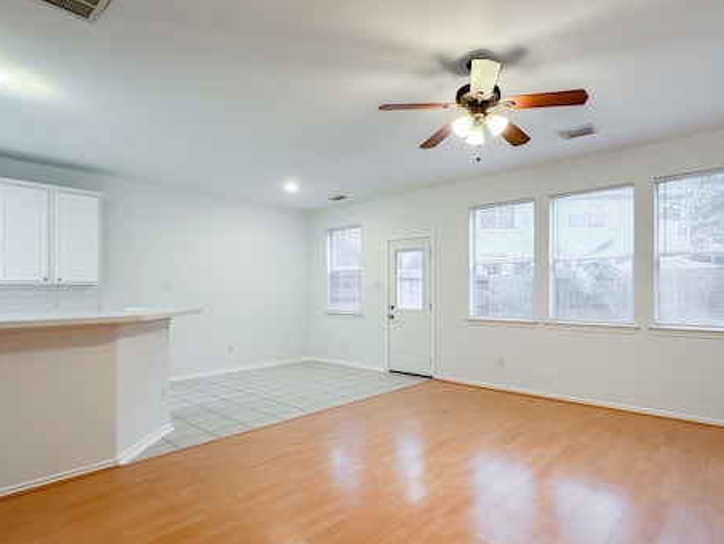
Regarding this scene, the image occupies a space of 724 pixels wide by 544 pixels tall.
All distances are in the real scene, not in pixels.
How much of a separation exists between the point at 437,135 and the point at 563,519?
105 inches

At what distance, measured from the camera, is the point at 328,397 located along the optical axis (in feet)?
16.3

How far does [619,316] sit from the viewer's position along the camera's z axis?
416 cm

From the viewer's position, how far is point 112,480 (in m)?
2.95

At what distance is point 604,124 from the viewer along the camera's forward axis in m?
3.54

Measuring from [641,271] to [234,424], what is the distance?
4.32 metres

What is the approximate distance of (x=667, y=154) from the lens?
3860 mm

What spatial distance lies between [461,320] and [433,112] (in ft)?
9.95

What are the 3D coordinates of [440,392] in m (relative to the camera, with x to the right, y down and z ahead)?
(1.02, 1.53, 5.09)

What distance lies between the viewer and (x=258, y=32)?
2548mm

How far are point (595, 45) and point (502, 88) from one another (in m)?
0.69

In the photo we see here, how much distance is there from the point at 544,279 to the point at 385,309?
265cm

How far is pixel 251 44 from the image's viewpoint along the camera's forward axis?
2.67 meters

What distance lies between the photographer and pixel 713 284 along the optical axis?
3566mm

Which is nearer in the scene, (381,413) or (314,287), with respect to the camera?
(381,413)

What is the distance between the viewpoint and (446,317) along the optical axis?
578 centimetres

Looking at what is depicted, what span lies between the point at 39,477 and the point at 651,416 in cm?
506

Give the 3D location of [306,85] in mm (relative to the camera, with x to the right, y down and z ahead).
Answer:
(-375, -1330, 3122)

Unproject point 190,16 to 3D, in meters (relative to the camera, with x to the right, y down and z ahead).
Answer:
(-0.90, -1.37, 2.44)

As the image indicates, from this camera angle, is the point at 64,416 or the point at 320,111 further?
the point at 320,111

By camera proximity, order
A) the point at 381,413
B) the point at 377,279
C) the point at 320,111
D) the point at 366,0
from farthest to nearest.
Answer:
1. the point at 377,279
2. the point at 381,413
3. the point at 320,111
4. the point at 366,0

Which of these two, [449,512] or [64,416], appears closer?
[449,512]

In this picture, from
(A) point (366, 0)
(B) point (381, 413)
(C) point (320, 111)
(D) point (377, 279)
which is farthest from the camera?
(D) point (377, 279)
